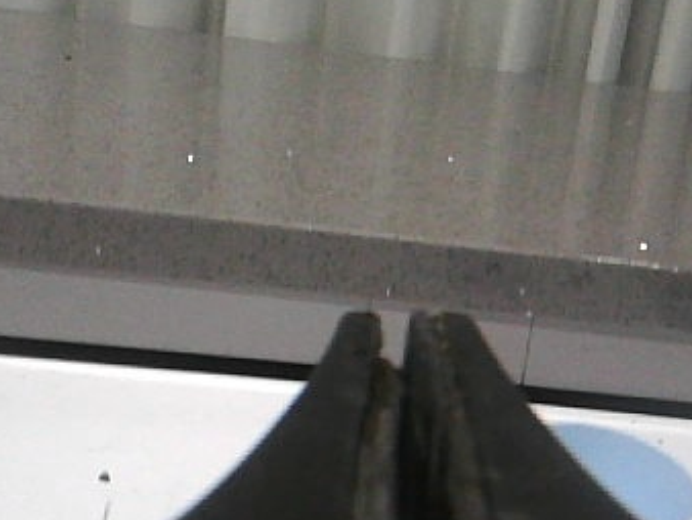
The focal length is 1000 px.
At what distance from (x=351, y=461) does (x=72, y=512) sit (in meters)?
0.421

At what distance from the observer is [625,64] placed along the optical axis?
42.16 inches

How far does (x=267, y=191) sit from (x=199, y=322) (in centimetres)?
9.1

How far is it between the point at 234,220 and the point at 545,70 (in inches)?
24.05

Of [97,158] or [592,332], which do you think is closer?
[592,332]

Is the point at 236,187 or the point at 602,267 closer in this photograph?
the point at 602,267

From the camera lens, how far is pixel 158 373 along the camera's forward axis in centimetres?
60.9

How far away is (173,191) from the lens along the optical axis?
0.615 meters

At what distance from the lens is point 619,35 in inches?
40.61

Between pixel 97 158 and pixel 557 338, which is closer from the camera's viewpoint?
pixel 557 338

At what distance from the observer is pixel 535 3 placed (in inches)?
40.64

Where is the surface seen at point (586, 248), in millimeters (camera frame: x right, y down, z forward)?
(144, -6, 595)

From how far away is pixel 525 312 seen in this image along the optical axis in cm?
59.6

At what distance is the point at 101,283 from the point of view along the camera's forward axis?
601 millimetres

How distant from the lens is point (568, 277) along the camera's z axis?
58.5 centimetres

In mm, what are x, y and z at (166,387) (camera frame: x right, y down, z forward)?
(-102, 72, 595)

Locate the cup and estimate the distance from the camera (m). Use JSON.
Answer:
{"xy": [639, 478], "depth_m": 0.419}

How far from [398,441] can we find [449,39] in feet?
3.359
